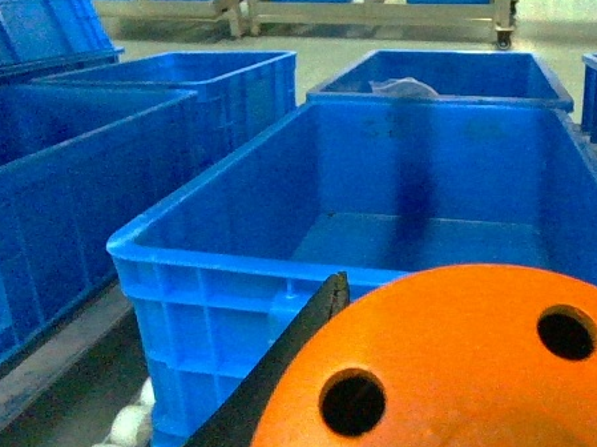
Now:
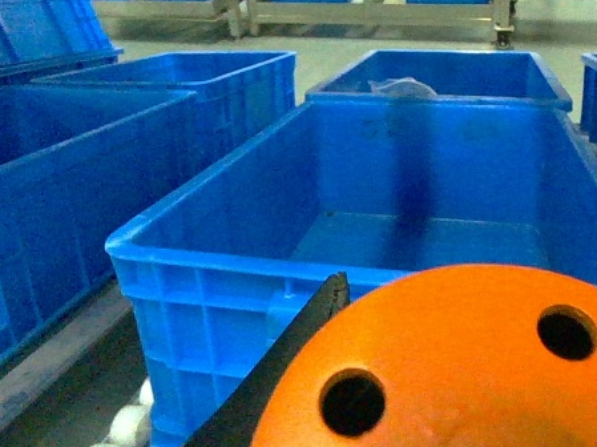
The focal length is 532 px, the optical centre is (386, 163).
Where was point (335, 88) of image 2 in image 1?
[336, 88]
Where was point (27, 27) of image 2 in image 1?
[27, 26]
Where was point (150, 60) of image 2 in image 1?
[151, 60]
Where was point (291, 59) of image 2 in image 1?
[292, 58]
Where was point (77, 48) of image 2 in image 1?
[78, 48]
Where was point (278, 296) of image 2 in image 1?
[280, 296]
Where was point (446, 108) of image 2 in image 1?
[447, 108]
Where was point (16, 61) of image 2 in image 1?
[17, 61]
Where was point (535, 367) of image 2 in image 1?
on the gripper
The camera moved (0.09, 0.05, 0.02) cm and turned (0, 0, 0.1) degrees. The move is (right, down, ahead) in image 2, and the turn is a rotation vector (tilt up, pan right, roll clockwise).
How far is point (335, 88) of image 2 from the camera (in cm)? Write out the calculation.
Same point in image 1: (336, 88)
Lens distortion: small
With the camera's turn undone = (336, 88) rotated by (0, 0, -0.1) degrees = (336, 88)
Parallax in x = 336 − 335 = 1 px, too small to triangulate
Depth ≈ 80.5 cm
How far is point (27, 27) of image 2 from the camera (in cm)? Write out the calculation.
Same point in image 1: (27, 26)
Lens distortion: small
With the camera's turn undone = (27, 26) rotated by (0, 0, -0.1) degrees = (27, 27)
Parallax in x = 27 − 27 = 0 px, too small to triangulate
Depth ≈ 101.6 cm
